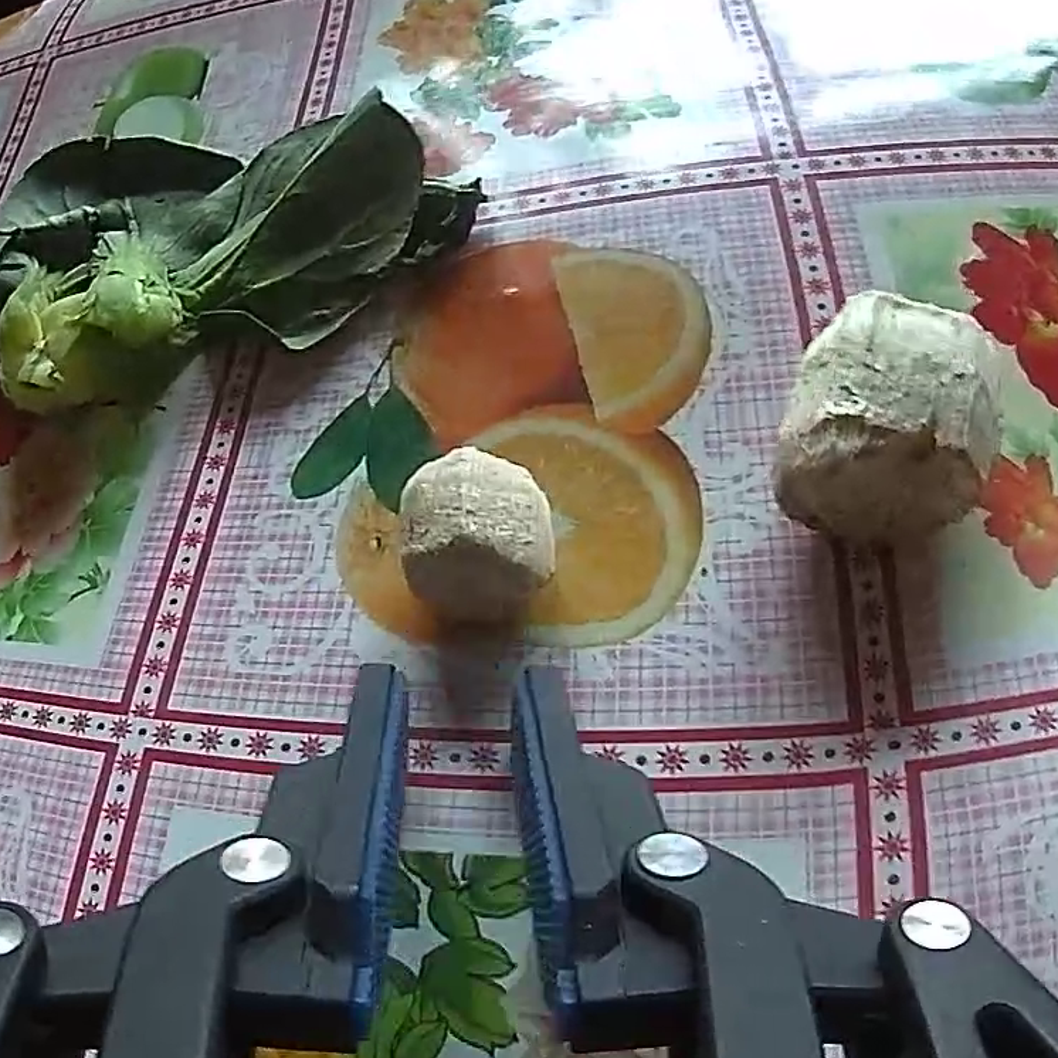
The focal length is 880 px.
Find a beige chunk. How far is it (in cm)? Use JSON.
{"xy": [478, 516], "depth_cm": 13.0}
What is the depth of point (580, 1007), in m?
0.065
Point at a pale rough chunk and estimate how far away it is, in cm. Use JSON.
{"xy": [888, 440], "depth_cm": 11.0}
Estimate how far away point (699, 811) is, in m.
0.115
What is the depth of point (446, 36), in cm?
23.8
